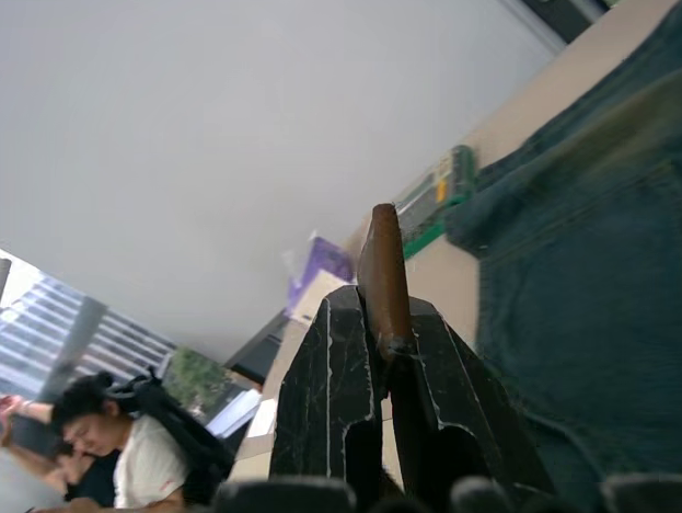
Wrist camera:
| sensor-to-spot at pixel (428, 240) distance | 49 centimetres |
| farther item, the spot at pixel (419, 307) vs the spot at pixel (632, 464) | the spot at pixel (632, 464) |
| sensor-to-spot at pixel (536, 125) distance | 43 centimetres |
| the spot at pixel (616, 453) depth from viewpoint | 20 centimetres |
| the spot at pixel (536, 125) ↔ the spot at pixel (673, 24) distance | 13 centimetres |
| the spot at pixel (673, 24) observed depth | 31 centimetres |
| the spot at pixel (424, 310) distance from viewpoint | 8 centimetres |
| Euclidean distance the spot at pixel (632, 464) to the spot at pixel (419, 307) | 17 centimetres |
